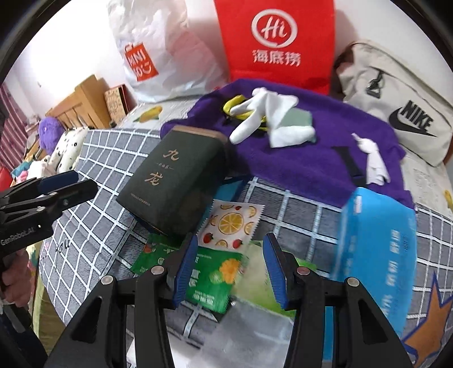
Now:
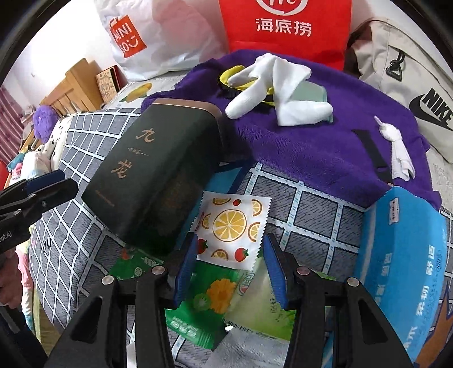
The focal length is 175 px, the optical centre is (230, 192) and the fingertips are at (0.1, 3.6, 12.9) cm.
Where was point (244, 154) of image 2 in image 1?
[243, 170]
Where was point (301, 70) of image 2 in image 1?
[289, 100]
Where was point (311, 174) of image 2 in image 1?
[296, 184]
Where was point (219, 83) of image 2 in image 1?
[223, 112]
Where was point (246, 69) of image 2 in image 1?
[245, 102]
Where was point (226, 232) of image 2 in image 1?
[227, 228]
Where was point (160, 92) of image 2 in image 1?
[177, 120]
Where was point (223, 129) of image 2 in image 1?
[228, 152]
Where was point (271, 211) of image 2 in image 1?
[265, 211]
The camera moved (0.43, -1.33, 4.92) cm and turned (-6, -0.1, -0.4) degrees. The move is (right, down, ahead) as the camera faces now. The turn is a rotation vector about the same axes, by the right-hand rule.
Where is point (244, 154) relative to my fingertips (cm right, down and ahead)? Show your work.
Same point in image 1: (243, 170)
Lens distortion: small
Without the rotation = (243, 170) rotated by (6, 0.1, 0.4) degrees = (244, 151)
Shift in y = 151 − 154 = -3 px, too small to triangulate
Estimated depth ≈ 16.3 cm
Right of the camera = (x − centre x) × depth / focal length = (244 − 230) × 16.3 / 175 = 1.3 cm
Down from the camera = (y − centre y) × depth / focal length = (154 − 192) × 16.3 / 175 = -3.5 cm
Offset = (right, down, depth) − fingertips = (1.3, -3.5, 16.3) − (0.1, 3.6, 12.9) = (1.2, -7.1, 3.4) cm
Is that point where the fingertips would close? no
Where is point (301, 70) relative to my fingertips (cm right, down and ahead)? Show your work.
Same point in image 1: (289, 100)
Lens distortion: too large to triangulate
Estimated depth ≈ 14.6 cm
Right of the camera ≈ 7.9 cm
Down from the camera ≈ -13.6 cm
Offset = (right, down, depth) − fingertips = (7.9, -13.6, 14.6) − (0.1, 3.6, 12.9) = (7.8, -17.2, 1.7) cm
Is that point where the fingertips would close? no
